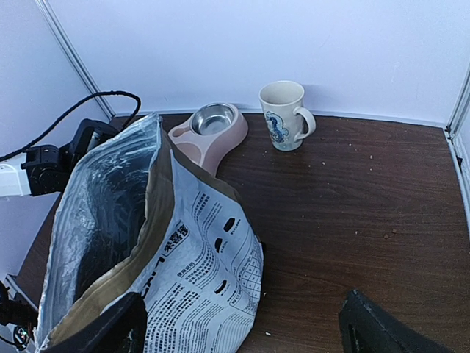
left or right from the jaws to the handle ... right
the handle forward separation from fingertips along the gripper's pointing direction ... 0.39 m
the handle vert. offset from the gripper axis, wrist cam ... up 0.01 m
